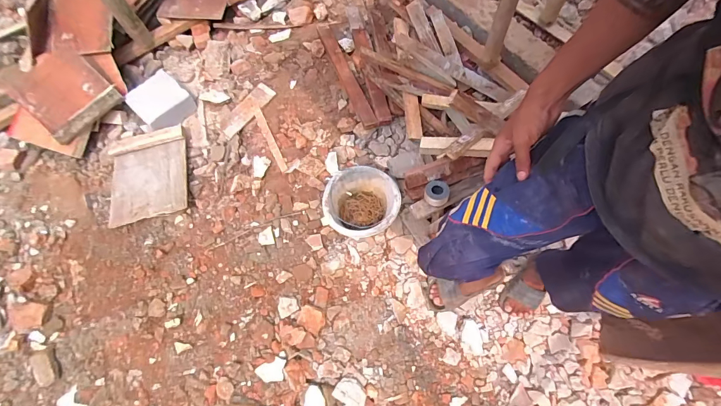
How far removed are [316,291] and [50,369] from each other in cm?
88.6

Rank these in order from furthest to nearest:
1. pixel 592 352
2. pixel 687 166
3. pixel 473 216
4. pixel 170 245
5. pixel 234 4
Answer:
pixel 234 4, pixel 170 245, pixel 592 352, pixel 473 216, pixel 687 166

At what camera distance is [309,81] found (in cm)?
159.9

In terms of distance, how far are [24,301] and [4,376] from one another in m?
0.234

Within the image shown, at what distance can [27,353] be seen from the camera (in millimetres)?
1194

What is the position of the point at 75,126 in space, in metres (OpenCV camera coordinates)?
(-1.087, -0.291, 1.375)

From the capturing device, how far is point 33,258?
1278 millimetres

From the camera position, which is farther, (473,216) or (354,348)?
(354,348)

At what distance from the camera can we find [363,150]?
1.474 m

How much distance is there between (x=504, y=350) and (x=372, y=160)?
2.725 feet

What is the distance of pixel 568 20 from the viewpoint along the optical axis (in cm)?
161.9

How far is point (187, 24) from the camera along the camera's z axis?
5.478 ft

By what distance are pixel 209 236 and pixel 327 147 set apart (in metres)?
0.575

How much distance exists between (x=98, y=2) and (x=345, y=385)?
1782mm

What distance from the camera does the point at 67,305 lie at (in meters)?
1.236

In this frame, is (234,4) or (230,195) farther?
(234,4)

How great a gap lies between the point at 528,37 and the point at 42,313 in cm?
214.0

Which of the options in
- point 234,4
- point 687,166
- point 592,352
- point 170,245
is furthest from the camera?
point 234,4

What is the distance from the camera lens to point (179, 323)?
1.220 metres

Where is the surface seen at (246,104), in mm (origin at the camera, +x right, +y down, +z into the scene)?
(-476, -413, 1512)

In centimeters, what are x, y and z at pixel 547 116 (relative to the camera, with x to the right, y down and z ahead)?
(26.6, -12.3, 51.2)

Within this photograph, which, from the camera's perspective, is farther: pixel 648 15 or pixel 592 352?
pixel 592 352

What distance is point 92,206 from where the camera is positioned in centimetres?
135.9
